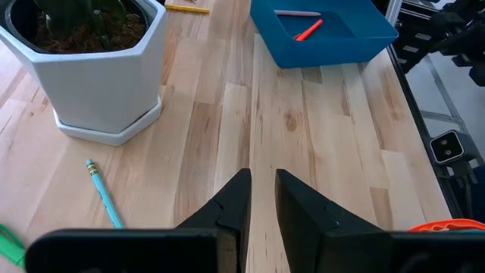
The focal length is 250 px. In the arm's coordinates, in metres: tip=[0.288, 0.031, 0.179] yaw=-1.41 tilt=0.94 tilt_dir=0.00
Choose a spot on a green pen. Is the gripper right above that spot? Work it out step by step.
Green pen: at (12, 249)
Going straight down, the gripper lands at: (216, 250)
Error right in the picture ≈ -0.188 m
Error up in the picture ≈ -0.008 m
Picture right, in the arm's axes = (cos(yaw), sin(yaw)) = (cos(-1.41), sin(-1.41)) = (0.160, -0.987)
Picture up, in the arm's axes = (-sin(yaw), cos(yaw)) = (0.987, 0.160)
Move = error right × picture right + error up × picture up = -0.188 × (0.160, -0.987) + (-0.008) × (0.987, 0.160) = (-0.038, 0.184) m
New position = tip + move = (0.288, 0.031) + (-0.038, 0.184) = (0.250, 0.215) m
Length of the move = √((-0.038)² + 0.184²) = 0.188 m
Lined up (within 0.02 m)? 0.188 ≥ 0.02, so no
